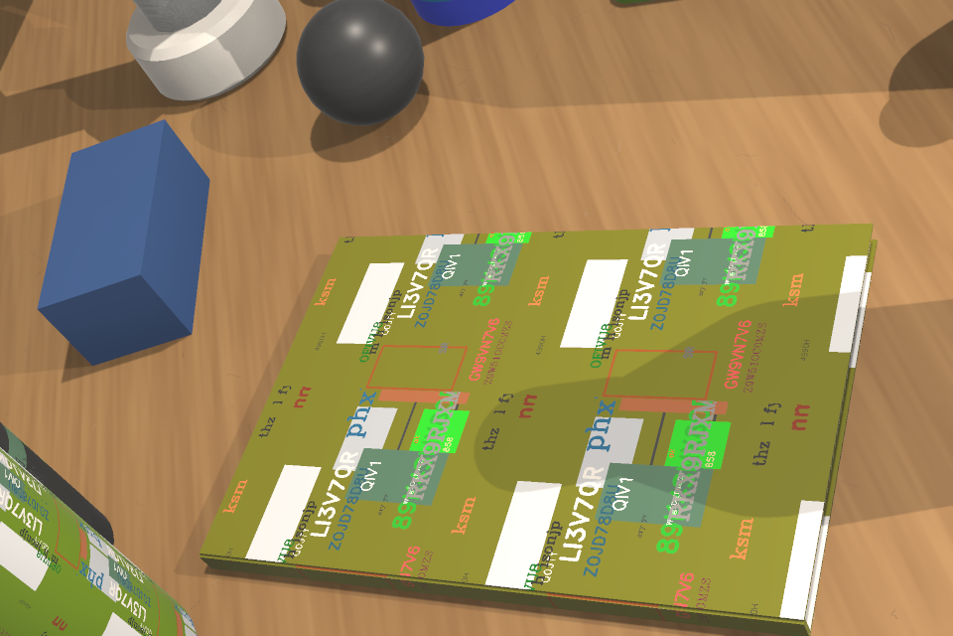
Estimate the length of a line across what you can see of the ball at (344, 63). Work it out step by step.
Real size ≈ 5.5 cm
Opposite edges: (297, 63), (423, 63)
Size in pixels = 423 - 297 = 126 px
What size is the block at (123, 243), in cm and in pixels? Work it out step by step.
Real size ≈ 10.8 cm
Opposite edges: (110, 360), (137, 129)
Size in pixels = sqrt((137 - 110)^2 + (360 - 129)^2) = 233 px
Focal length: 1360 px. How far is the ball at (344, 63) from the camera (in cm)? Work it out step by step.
Distance = focal length * real size / size in pixels = 1360 * 5.5 / 126 = 59.4 cm
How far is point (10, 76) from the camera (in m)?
0.781
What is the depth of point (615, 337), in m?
0.477
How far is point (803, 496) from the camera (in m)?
0.411
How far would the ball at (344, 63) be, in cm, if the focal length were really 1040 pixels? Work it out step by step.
Distance = focal length * real size / size in pixels = 1040 * 5.5 / 126 = 45.4 cm
